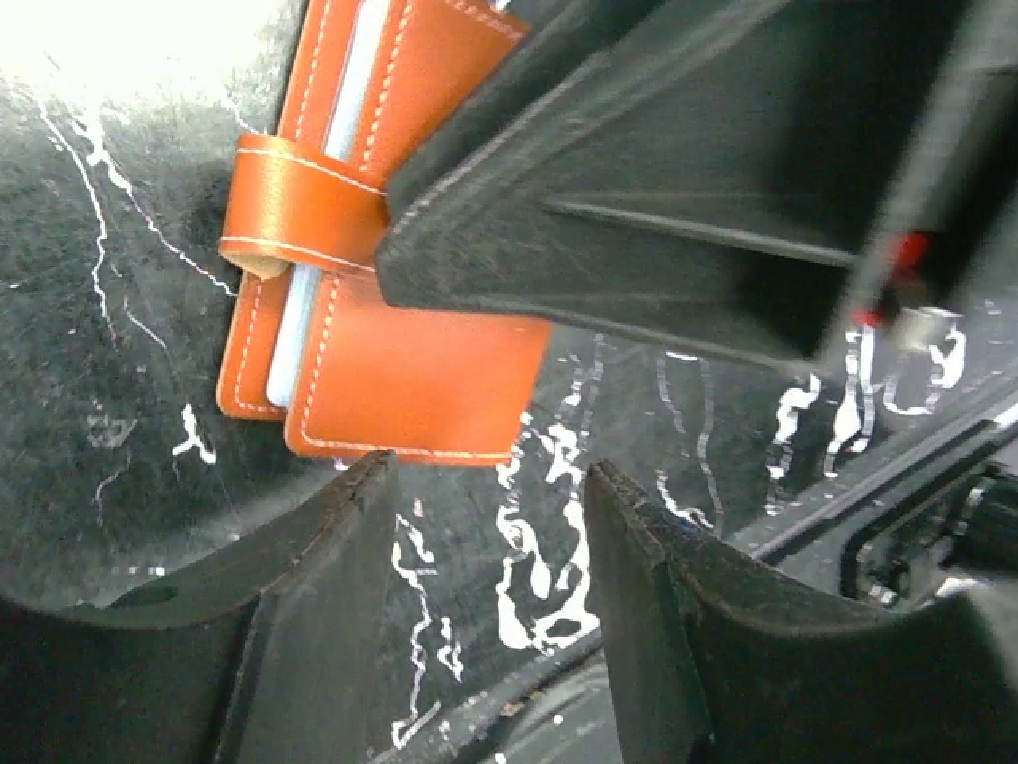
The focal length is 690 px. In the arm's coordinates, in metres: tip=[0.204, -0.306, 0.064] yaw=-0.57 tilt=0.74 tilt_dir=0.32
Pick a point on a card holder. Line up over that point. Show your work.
Card holder: at (414, 385)
Going straight down, the gripper lands at: (440, 434)
Error right in the picture ≈ -0.007 m
Error up in the picture ≈ 0.013 m
Picture right, in the arm's axes = (cos(yaw), sin(yaw)) = (cos(-0.57), sin(-0.57)) = (0.842, -0.540)
Picture up, in the arm's axes = (-sin(yaw), cos(yaw)) = (0.540, 0.842)
Move = error right × picture right + error up × picture up = -0.007 × (0.842, -0.540) + 0.013 × (0.540, 0.842) = (0.001, 0.015) m
New position = tip + move = (0.204, -0.306) + (0.001, 0.015) = (0.205, -0.291) m
Length of the move = √(0.001² + 0.015²) = 0.015 m
Already lined up (within 0.02 m)? 0.015 < 0.02, so yes
